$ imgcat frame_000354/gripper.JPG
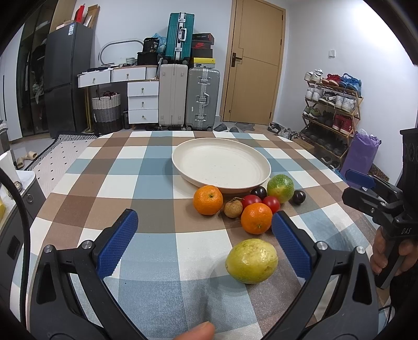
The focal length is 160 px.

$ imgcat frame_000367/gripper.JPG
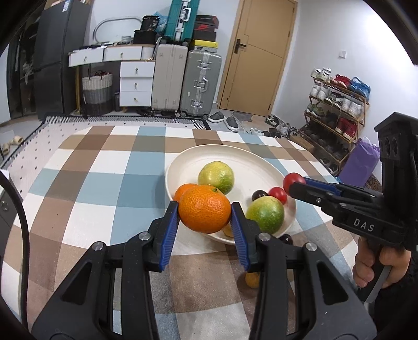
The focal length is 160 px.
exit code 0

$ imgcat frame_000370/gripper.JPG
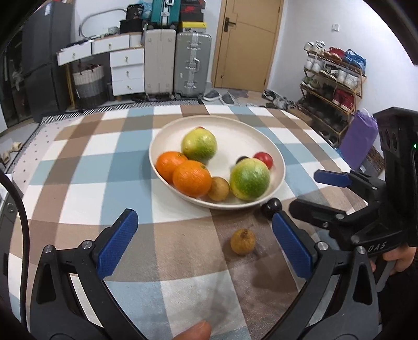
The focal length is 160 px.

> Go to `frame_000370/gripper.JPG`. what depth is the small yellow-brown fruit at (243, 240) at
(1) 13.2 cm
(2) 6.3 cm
(1)
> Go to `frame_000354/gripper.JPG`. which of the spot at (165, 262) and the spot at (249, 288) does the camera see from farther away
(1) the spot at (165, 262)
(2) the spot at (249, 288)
(1)
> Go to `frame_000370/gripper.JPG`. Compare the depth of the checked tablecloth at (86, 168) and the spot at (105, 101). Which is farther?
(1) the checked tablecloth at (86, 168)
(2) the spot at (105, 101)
(2)
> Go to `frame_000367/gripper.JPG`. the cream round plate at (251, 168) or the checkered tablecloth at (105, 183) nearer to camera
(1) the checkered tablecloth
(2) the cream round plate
(1)
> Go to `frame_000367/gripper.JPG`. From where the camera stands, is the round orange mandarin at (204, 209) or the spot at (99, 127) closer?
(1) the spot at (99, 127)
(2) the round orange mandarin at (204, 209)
(2)
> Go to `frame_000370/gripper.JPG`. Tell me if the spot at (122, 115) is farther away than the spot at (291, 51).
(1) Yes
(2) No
(2)
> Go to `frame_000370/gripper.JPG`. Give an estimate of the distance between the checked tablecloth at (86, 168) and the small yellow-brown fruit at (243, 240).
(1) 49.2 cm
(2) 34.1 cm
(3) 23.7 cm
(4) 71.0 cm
(3)
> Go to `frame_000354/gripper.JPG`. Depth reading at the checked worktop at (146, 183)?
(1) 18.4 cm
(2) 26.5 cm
(2)
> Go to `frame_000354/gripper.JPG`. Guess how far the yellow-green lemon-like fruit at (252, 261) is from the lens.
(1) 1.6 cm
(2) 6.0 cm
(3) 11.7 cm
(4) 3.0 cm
(3)
